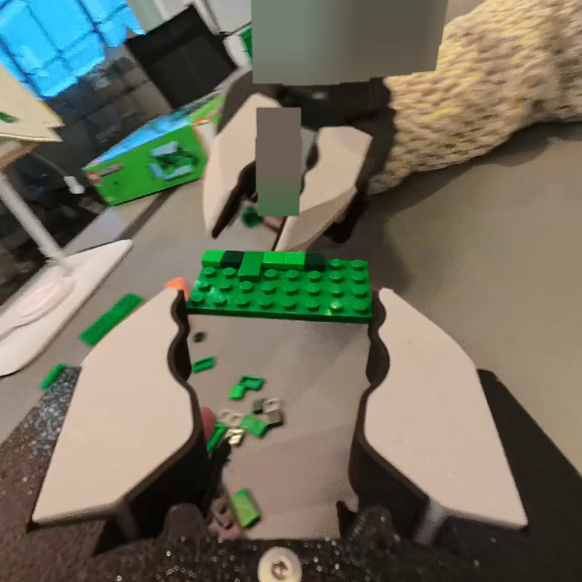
The knit sleeve @ x=548, y=45 lies at roughly 28 centimetres from the camera.
In camera coordinates, the green studded plate @ x=279, y=291 has a depth of 13 centimetres.
Of the two, the green box @ x=151, y=163 and the spot at x=533, y=381, the one nearest the camera is the spot at x=533, y=381.
Straight-line distance, the green studded plate @ x=279, y=291 to the green box @ x=151, y=163: 55 centimetres.
From the lens, the white stand @ x=42, y=300 is about 44 centimetres away.
